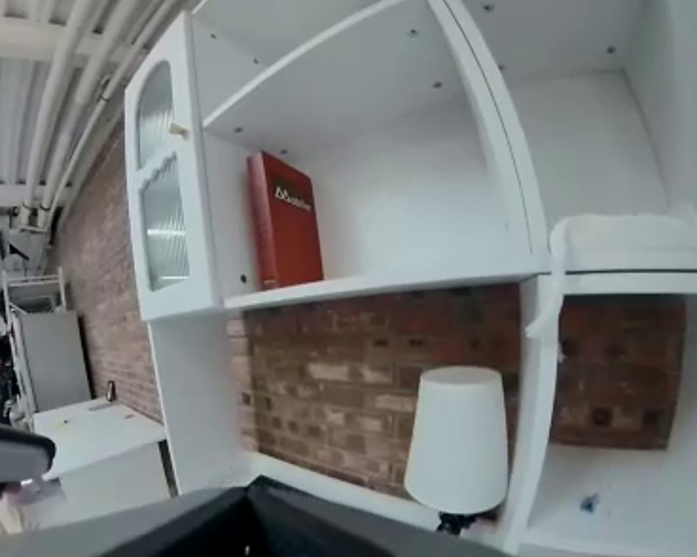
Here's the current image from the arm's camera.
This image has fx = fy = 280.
1. Please compare the point at x=474, y=395 and the point at x=512, y=370 and say which is nearer to the camera. Answer in a sentence.
Of the point at x=474, y=395 and the point at x=512, y=370, the lower depth value goes to the point at x=474, y=395.
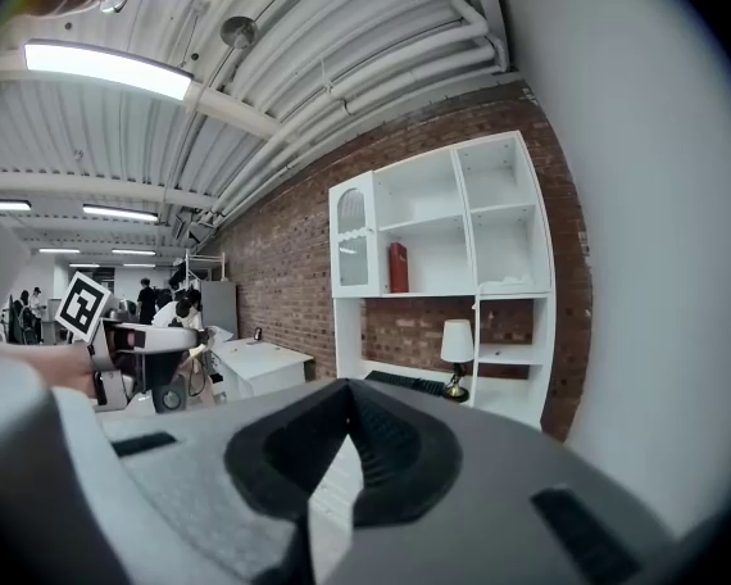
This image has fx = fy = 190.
2. Please compare the point at x=303, y=163 and the point at x=207, y=244 and say which is nearer to the camera. Answer in a sentence.
Of the point at x=303, y=163 and the point at x=207, y=244, the lower depth value goes to the point at x=303, y=163.
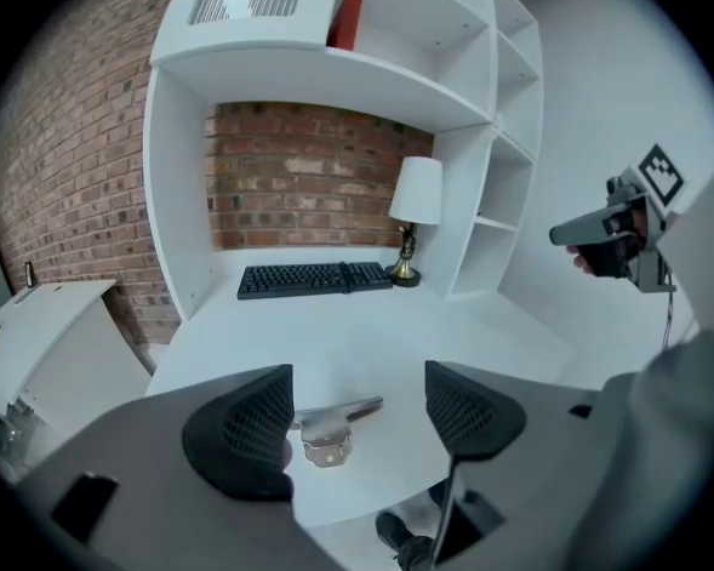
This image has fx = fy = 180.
3. Please compare the point at x=464, y=142 and the point at x=422, y=444 and say which is nearer to the camera. Answer in a sentence.
Of the point at x=464, y=142 and the point at x=422, y=444, the lower depth value goes to the point at x=422, y=444.
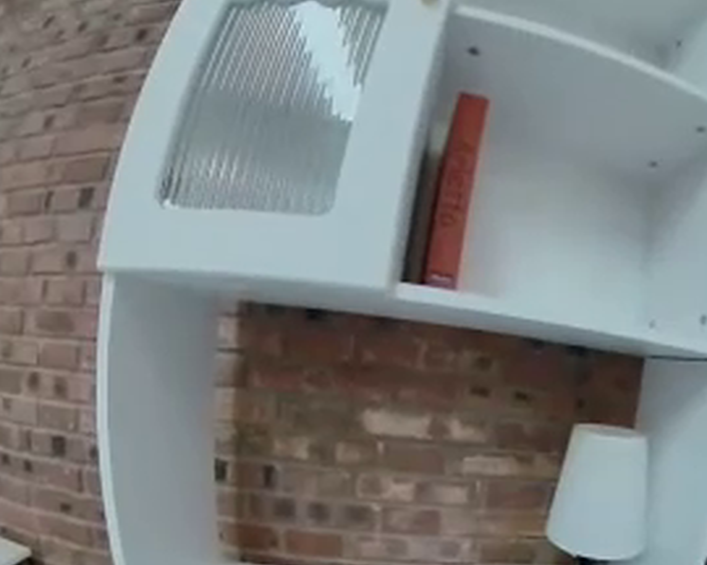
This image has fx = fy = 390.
4. Please compare the point at x=404, y=372 and the point at x=425, y=268 and say which is nearer to the camera. Answer in a sentence.
Of the point at x=404, y=372 and the point at x=425, y=268, the lower depth value goes to the point at x=425, y=268.
